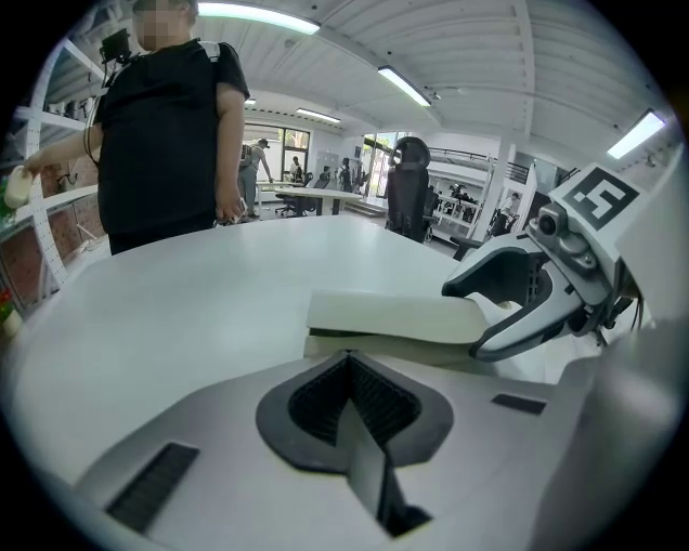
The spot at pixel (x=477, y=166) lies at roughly 2.399 meters from the camera.
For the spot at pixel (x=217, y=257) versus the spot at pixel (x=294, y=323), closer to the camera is the spot at pixel (x=294, y=323).
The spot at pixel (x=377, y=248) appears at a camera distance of 0.340 meters.
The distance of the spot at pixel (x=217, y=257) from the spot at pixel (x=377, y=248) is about 0.304 meters.
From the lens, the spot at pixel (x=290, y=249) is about 0.287 meters away.
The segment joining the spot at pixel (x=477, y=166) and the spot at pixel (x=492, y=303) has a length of 4.026 meters.
